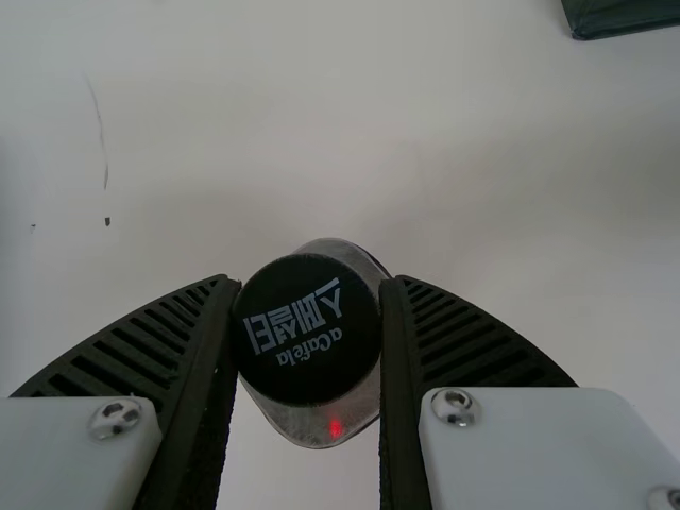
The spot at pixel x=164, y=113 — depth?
0.316 m

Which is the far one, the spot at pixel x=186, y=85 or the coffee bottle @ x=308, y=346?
The spot at pixel x=186, y=85

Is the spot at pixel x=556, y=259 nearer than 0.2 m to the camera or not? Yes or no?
No

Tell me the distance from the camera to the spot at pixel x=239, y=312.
0.109 m

